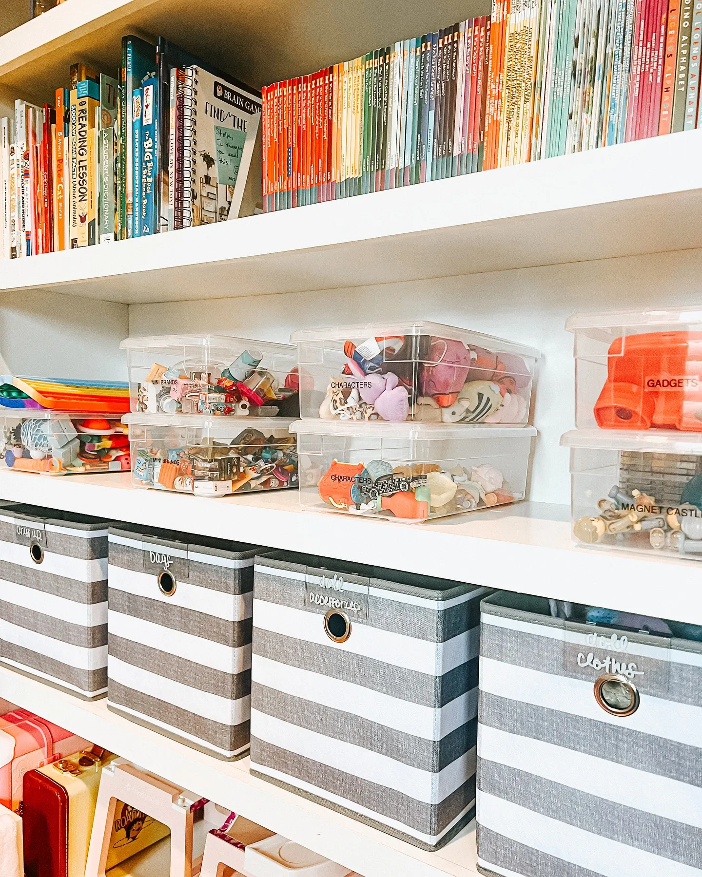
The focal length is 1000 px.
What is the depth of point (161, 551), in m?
1.42
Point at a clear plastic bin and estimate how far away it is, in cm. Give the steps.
Location: (413, 373)
Opposite edges: (299, 367), (531, 381)
Size in the image = √((531 − 299)² + (381 − 367)²) = 232 px
Physical size ≈ 29.4 cm
Distance = focal length × physical size ÷ size in the image = 1000 × 29.4 ÷ 232 = 126.7 cm
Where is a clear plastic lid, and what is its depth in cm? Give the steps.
Location: (413, 331)
Opposite edges: (294, 333), (539, 353)
Size in the image = √((539 − 294)² + (353 − 333)²) = 246 px
Physical size ≈ 31.3 cm
Distance = focal length × physical size ÷ size in the image = 1000 × 31.3 ÷ 246 = 127.2 cm
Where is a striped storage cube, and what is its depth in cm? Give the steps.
Location: (367, 691)
Opposite edges: (301, 554), (438, 846)
Size in the image = √((438 − 301)² + (846 − 554)²) = 323 px
Physical size ≈ 39.2 cm
Distance = focal length × physical size ÷ size in the image = 1000 × 39.2 ÷ 323 = 121.4 cm
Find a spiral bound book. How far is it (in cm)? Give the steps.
Location: (216, 145)
Opposite edges: (209, 223), (219, 77)
Size in the image = √((219 − 209)² + (223 − 77)²) = 146 px
Physical size ≈ 21.5 cm
Distance = focal length × physical size ÷ size in the image = 1000 × 21.5 ÷ 146 = 147.3 cm
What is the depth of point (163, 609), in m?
1.42
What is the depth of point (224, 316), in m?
1.83
